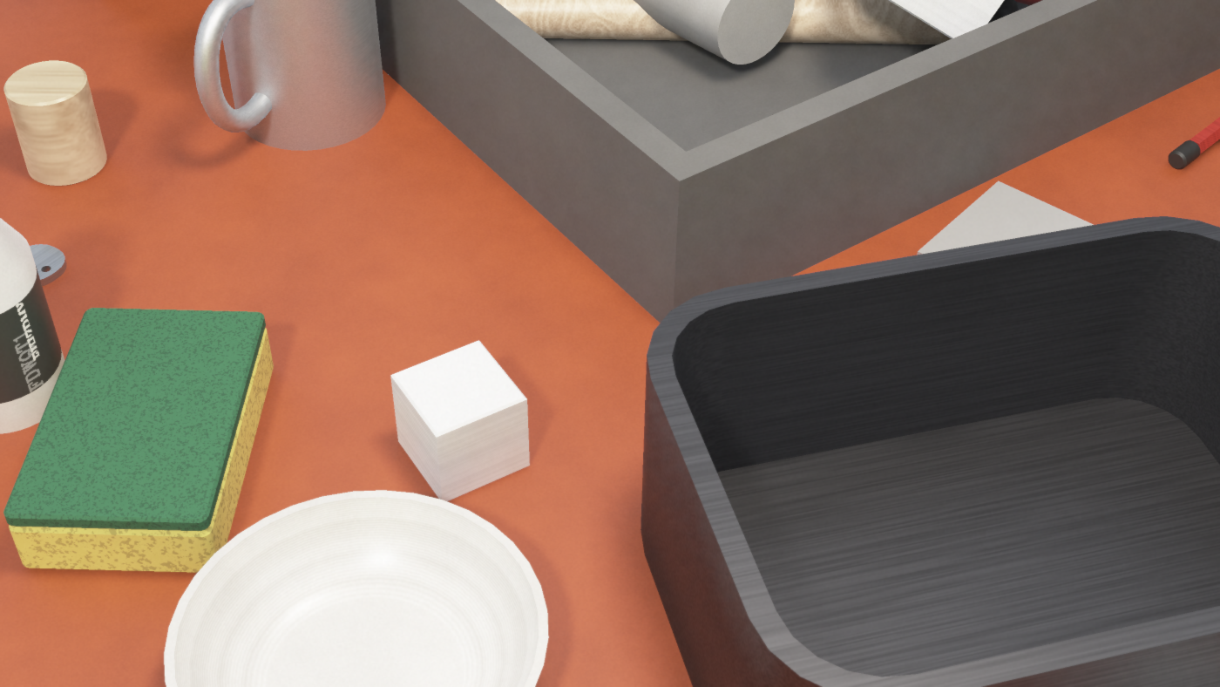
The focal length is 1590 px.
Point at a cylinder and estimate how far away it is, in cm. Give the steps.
Position in the image: (56, 122)
Endpoints: (40, 61), (71, 184)
Size in the image = √((71 - 40)² + (184 - 61)²) = 127 px
Real size ≈ 5.4 cm
Distance = focal length × real size / size in the image = 1590 × 5.4 / 127 = 67.6 cm
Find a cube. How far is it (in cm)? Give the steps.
Position in the image: (461, 420)
Endpoints: (435, 357), (489, 482)
Size in the image = √((489 - 435)² + (482 - 357)²) = 136 px
Real size ≈ 4.8 cm
Distance = focal length × real size / size in the image = 1590 × 4.8 / 136 = 56.1 cm
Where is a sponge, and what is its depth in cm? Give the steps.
Position in the image: (143, 441)
Endpoints: (44, 413), (246, 467)
Size in the image = √((246 - 44)² + (467 - 413)²) = 209 px
Real size ≈ 7.2 cm
Distance = focal length × real size / size in the image = 1590 × 7.2 / 209 = 54.8 cm
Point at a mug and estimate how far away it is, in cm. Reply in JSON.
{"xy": [293, 70], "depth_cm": 68.5}
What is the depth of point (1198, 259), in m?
0.548
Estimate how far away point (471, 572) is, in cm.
51.9
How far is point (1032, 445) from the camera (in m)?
0.579
